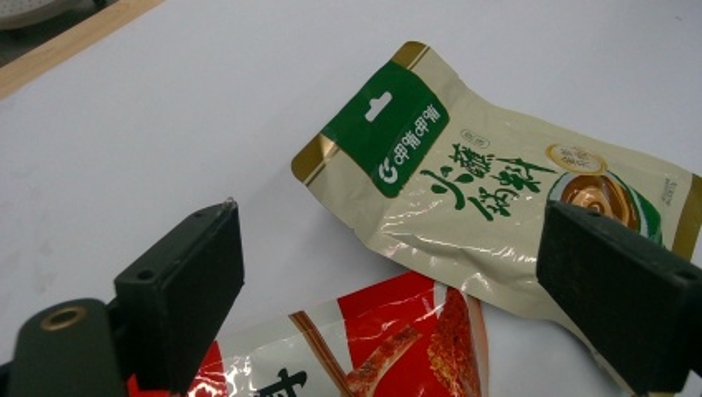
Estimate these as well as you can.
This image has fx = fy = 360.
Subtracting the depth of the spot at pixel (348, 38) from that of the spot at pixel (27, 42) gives 1136 mm.
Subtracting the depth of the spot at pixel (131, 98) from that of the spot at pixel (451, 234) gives -103 mm.
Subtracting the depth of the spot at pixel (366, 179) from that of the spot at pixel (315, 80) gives 80 mm.
